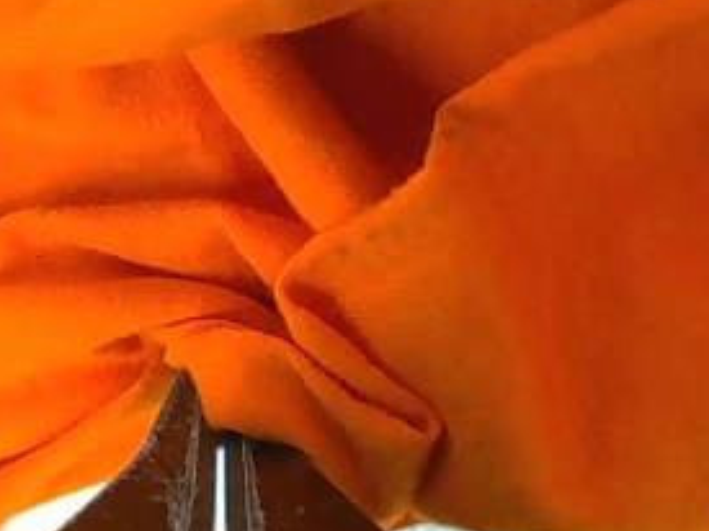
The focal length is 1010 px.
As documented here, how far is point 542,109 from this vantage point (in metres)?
0.119

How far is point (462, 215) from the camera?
116 mm

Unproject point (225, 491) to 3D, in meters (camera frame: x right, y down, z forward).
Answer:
(-0.013, 0.023, 0.102)

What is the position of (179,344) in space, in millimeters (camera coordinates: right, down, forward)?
(-24, 11, 134)

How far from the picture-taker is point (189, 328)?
0.136m

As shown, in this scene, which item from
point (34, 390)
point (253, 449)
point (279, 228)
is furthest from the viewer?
point (34, 390)

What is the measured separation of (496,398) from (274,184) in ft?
0.142

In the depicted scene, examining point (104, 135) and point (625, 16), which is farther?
point (104, 135)

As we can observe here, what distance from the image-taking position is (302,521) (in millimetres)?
90

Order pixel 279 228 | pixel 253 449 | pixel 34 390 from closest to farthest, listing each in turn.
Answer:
pixel 253 449, pixel 279 228, pixel 34 390

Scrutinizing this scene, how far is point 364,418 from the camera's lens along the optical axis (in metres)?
0.120

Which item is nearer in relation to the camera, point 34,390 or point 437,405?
point 437,405

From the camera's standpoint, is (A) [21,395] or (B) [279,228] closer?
(B) [279,228]

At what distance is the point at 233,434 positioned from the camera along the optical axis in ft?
0.380

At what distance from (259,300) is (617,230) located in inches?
1.87

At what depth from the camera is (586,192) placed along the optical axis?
120 mm

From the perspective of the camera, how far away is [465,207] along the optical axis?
0.117 meters

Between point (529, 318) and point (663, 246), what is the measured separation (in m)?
0.017

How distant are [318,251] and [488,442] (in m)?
0.030

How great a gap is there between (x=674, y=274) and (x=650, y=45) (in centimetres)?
2.6

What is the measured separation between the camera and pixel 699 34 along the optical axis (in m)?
0.117

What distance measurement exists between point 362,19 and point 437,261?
3.5cm

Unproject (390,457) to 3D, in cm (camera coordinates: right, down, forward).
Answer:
(0.4, 2.3, 12.0)
